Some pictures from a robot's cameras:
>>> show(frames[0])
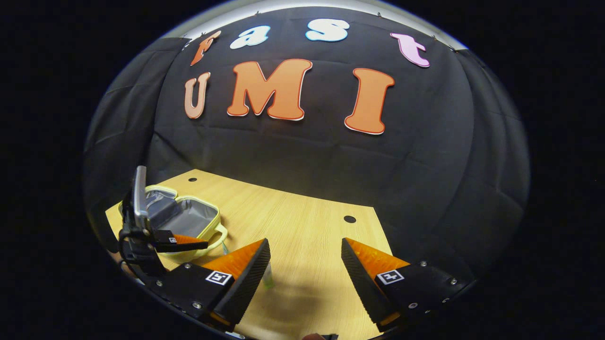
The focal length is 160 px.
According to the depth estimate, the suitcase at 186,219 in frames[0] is 0.38 m from the camera.
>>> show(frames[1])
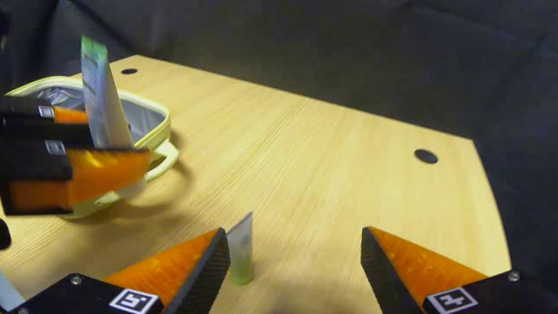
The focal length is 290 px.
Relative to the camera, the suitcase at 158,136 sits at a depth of 0.40 m.
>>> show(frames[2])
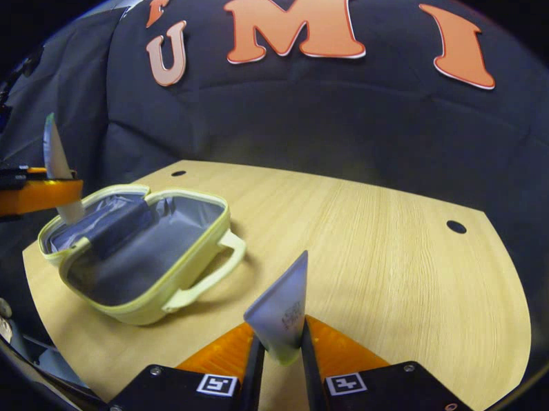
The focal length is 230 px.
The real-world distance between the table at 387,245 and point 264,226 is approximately 0.24 m.
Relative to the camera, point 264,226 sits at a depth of 0.43 m.
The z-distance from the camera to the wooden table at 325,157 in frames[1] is 0.49 m.
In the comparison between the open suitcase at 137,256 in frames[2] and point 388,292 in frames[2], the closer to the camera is point 388,292 in frames[2].
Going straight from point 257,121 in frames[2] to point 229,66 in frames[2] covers 0.21 m.
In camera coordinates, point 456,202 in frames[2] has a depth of 0.46 m.
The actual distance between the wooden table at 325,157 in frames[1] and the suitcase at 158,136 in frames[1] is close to 0.28 m.
